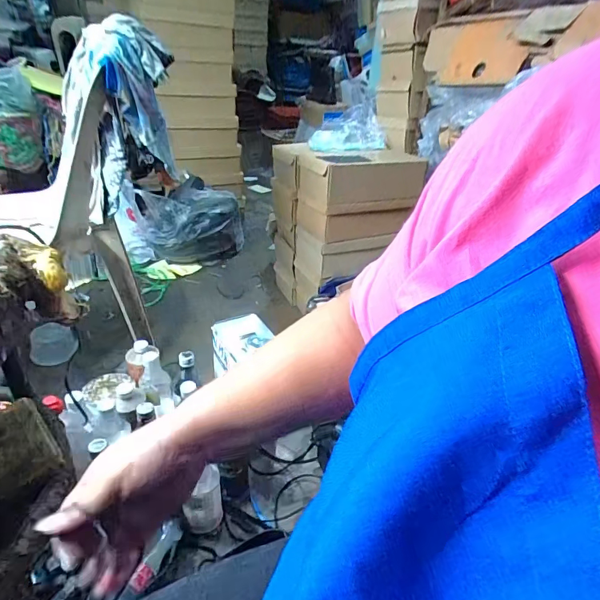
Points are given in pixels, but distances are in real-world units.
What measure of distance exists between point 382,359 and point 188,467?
0.215 metres

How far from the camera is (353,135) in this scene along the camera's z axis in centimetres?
136.3

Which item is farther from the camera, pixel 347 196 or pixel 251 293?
pixel 251 293

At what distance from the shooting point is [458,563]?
0.151 meters

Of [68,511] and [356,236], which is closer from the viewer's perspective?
[68,511]

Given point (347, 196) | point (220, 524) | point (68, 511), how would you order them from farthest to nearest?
point (347, 196) → point (220, 524) → point (68, 511)

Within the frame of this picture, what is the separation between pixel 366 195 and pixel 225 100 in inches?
39.23

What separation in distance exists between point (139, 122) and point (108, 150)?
0.096 m

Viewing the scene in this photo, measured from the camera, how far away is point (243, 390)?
14.41 inches

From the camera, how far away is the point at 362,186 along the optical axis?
3.646 feet

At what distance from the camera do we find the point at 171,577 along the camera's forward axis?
2.202 feet

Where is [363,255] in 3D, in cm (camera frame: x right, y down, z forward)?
(18.0, -12.8, 120.9)

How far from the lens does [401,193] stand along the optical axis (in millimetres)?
1186

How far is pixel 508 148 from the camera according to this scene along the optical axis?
0.664 ft

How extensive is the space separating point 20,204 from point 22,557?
0.857 m

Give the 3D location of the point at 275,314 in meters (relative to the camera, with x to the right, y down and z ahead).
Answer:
(-0.081, 0.047, 1.409)

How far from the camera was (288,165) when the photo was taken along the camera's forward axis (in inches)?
50.04

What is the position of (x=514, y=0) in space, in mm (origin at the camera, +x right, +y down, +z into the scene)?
(486, -680, 961)

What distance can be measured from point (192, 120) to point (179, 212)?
44.1 centimetres

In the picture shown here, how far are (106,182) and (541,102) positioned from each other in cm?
91.2

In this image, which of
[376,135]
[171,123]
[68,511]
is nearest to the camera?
[68,511]

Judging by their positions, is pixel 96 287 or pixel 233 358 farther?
pixel 96 287

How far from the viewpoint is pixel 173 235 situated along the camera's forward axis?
1561 mm
